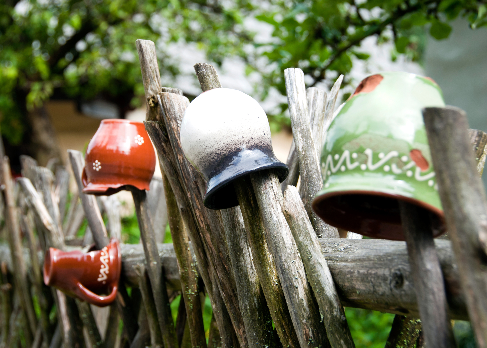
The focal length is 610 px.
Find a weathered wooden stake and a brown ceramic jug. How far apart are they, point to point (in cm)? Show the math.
Weathered wooden stake: pixel (306, 148), depth ≈ 101.8 cm
Brown ceramic jug: pixel (85, 272), depth ≈ 127.6 cm
Offset in the image plane ≈ 50.2 cm
Depth offset = 127.6 - 101.8 = 25.8 cm
Distance = √(offset in the image plane² + depth offset²) = √(50.2² + 25.8²) = 56.4 cm
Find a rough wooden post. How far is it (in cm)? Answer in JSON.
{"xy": [191, 208], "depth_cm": 101.9}
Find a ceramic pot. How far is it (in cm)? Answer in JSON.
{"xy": [379, 157], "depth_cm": 71.1}
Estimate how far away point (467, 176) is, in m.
0.659
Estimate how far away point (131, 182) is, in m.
1.213
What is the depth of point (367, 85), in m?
0.750
